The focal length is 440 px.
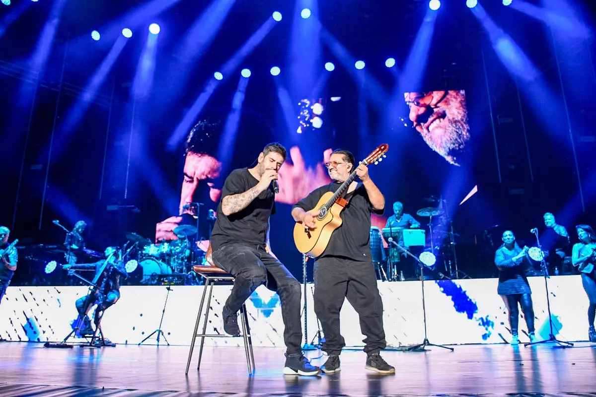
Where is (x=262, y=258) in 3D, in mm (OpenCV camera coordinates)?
(-239, 406, 2965)

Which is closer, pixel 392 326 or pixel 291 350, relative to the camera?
pixel 291 350

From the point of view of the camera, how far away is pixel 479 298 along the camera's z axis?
19.0 ft

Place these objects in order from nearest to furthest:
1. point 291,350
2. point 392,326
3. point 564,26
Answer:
1. point 291,350
2. point 392,326
3. point 564,26

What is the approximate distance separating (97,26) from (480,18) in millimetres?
7342

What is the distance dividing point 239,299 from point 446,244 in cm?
693

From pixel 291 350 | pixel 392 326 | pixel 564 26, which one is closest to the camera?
pixel 291 350

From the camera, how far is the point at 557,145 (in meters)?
9.01

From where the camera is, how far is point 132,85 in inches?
397

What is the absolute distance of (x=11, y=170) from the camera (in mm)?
9102

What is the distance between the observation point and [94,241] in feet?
32.7

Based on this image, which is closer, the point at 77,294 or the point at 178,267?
the point at 77,294

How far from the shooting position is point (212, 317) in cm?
624

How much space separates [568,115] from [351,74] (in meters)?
4.49

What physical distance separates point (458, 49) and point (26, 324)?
9.39m

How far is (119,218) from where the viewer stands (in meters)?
10.0

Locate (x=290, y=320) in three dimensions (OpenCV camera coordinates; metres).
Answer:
(-0.05, 0.78, 2.80)

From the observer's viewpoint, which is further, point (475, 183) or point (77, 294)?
point (475, 183)

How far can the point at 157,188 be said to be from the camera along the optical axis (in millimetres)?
10336

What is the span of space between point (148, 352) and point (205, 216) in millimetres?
5180

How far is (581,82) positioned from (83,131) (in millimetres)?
10602

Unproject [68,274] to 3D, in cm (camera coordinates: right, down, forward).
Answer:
(-446, 148, 857)

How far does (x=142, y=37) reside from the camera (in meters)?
8.90
